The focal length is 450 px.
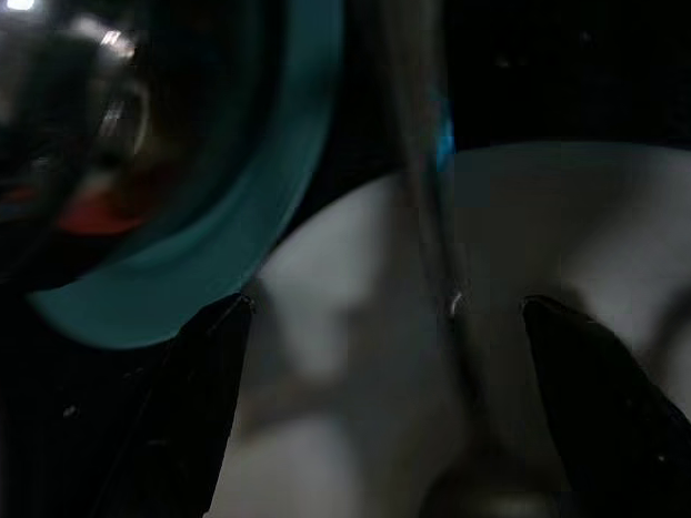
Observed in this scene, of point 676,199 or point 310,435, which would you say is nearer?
point 676,199

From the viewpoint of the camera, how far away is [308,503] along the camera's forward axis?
0.412ft

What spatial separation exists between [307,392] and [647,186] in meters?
0.10

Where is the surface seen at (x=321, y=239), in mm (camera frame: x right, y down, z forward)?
(-6, -5, 124)

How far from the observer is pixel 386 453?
0.12 m

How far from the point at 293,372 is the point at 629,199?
0.10 metres

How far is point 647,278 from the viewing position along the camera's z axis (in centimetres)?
9.7

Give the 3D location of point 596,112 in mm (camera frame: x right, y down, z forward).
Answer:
(60, -35, 107)

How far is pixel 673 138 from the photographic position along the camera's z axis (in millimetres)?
101

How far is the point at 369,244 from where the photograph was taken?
0.393ft

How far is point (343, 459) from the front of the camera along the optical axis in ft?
0.42

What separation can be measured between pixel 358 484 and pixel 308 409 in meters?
0.02

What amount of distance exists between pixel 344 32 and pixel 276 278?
0.07 metres

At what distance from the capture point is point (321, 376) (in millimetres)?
129

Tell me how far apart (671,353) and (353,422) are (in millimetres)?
79

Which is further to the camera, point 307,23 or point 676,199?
point 307,23

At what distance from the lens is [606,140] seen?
0.11 metres

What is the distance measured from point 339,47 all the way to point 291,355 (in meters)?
0.09

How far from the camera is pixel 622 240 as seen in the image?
0.10 m

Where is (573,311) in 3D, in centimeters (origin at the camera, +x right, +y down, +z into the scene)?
(4.8, 1.1, 9.4)
